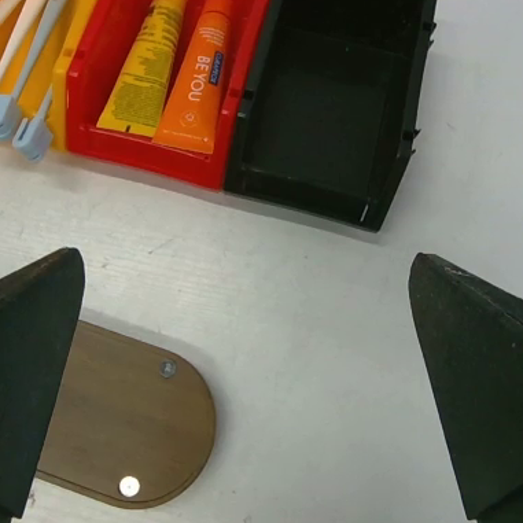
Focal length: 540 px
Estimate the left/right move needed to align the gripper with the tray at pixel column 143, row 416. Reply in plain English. 2.8 inches to the left to line up with the tray at pixel column 143, row 416.
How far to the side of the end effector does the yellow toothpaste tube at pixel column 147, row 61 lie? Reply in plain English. Estimate: 3.2 inches to the left.
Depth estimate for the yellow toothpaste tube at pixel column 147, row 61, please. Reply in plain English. Close to 16.5 inches.
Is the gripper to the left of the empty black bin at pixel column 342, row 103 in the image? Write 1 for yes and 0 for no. 1
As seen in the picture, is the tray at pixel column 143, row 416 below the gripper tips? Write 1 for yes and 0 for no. 1.
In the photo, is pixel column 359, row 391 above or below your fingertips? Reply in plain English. In the photo, pixel column 359, row 391 is below the fingertips.
